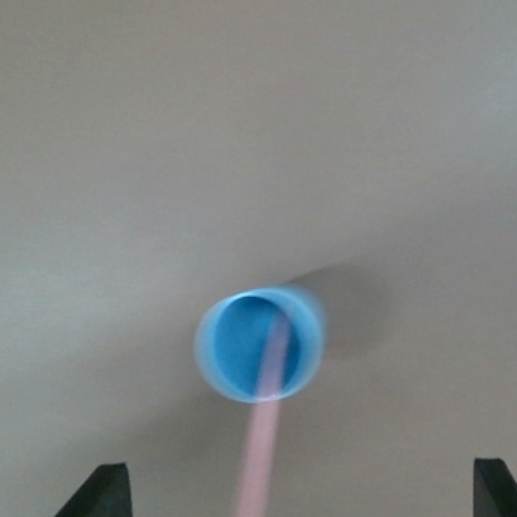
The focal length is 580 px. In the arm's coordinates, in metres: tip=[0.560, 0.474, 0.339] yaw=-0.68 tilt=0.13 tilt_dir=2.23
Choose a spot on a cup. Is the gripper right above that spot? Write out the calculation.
Cup: pixel (216, 349)
Going straight down, the gripper lands at: (376, 295)
Offset right in the picture ≈ -0.103 m
Offset up in the picture ≈ -0.022 m
Picture right, in the arm's axes = (cos(yaw), sin(yaw)) = (cos(-0.68), sin(-0.68)) = (0.778, -0.629)
Picture up, in the arm's axes = (-sin(yaw), cos(yaw)) = (0.629, 0.778)
Move = offset right * picture right + offset up * picture up = -0.103 * (0.778, -0.629) + (-0.022) * (0.629, 0.778) = (-0.094, 0.048) m
Target = tip + move = (0.560, 0.474) + (-0.094, 0.048) = (0.466, 0.522) m
Length of the move = sqrt((-0.094)^2 + 0.048^2) = 0.106 m
Lined up (within 0.02 m)? 0.106 >= 0.02, so no
